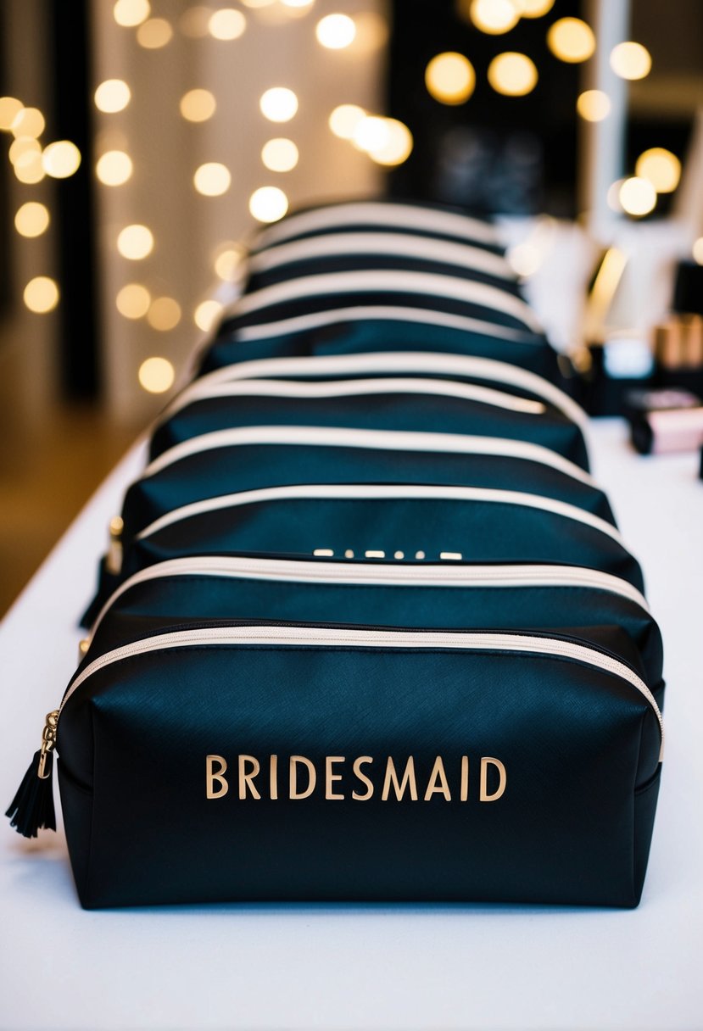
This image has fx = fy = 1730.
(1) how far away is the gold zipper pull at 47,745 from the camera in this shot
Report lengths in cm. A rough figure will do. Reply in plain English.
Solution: The gold zipper pull at 47,745 lies at roughly 65 centimeters from the camera.
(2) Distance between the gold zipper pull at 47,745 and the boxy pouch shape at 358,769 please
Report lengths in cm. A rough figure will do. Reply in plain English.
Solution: In the real scene, the gold zipper pull at 47,745 and the boxy pouch shape at 358,769 are separated by 12 centimeters, point to point.
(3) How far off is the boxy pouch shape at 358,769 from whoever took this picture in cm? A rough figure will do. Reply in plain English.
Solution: Seen from the camera, the boxy pouch shape at 358,769 lies at a depth of 61 centimeters.
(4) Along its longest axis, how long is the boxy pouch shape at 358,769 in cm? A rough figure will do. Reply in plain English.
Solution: The longest side of the boxy pouch shape at 358,769 is approximately 21 centimeters.
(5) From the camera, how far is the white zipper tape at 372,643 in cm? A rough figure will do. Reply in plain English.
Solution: From where the picture was taken, the white zipper tape at 372,643 is about 62 centimeters away.
